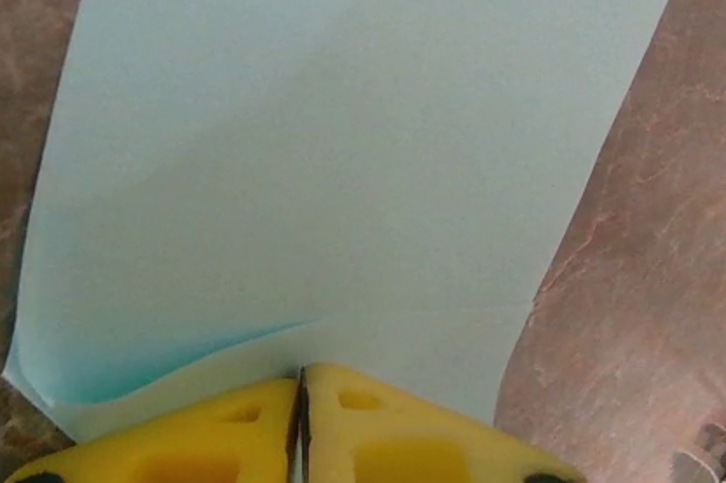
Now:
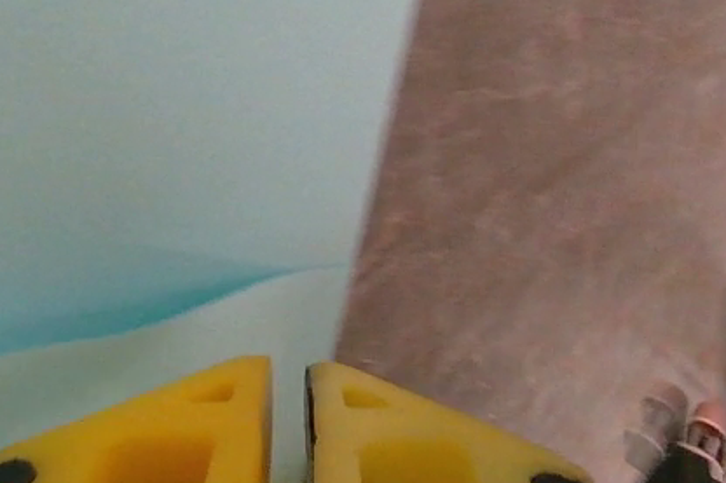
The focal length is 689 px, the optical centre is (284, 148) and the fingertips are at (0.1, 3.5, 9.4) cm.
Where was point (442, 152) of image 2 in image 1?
[652, 152]
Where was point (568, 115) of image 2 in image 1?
out of view
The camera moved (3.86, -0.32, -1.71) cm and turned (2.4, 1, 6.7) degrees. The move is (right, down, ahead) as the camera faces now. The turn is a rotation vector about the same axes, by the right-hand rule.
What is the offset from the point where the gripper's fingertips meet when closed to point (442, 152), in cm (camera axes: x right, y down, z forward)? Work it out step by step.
Same point in image 1: (652, 152)
Lens distortion: small
With the camera's turn undone = (652, 152) rotated by (-2.4, -1, -6.7) degrees = (636, 139)
Disparity in x = 636 - 442 = 194 px
Pixels from centre = 636 - 284 = 352 px
Depth = (focal length * move right - pixels from centre * move ahead) / disparity = (689 * 3.86 - 352 * (-1.71)) / 194 = (2659.54 - (-601.92)) / 194 = 3261.46 / 194 = 16.8 cm
Right of the camera = (x - centre x) * depth / focal length = (442 - 284) * 16.8 / 689 = 3.9 cm
Down from the camera = (y - centre y) * depth / focal length = (152 - 148) * 16.8 / 689 = 0.1 cm
From the fingertips = (right, down, depth) - fingertips = (3.9, 0.1, 16.8) - (0.1, 3.5, 9.4) = (3.8, -3.4, 7.4) cm
Between the fingers? no
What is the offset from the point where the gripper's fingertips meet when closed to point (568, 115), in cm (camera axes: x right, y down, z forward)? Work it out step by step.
Same point in image 1: out of view, so can't triangulate
Estimated depth ≈ 20.7 cm
Right of the camera = (x - centre x) * depth / focal length = (568 - 284) * 20.7 / 689 = 8.5 cm
Down from the camera = (y - centre y) * depth / focal length = (115 - 148) * 20.7 / 689 = -1.0 cm
From the fingertips = (right, down, depth) - fingertips = (8.5, -1.0, 20.7) - (0.1, 3.5, 9.4) = (8.4, -4.5, 11.3) cm
Between the fingers? no
